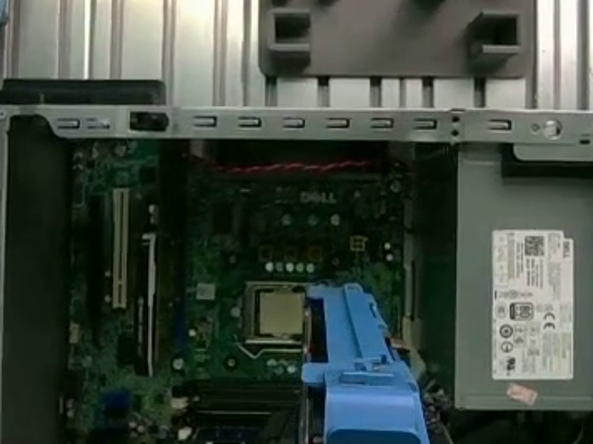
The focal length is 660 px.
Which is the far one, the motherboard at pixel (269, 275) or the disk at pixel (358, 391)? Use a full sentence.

Between the motherboard at pixel (269, 275) and the disk at pixel (358, 391), the more distant from the lens is the motherboard.

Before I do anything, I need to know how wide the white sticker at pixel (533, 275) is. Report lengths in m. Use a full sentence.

Measured across, the white sticker at pixel (533, 275) comes to 0.043 m.

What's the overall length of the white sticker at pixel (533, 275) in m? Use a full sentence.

The estimate for the length of the white sticker at pixel (533, 275) is 0.078 m.

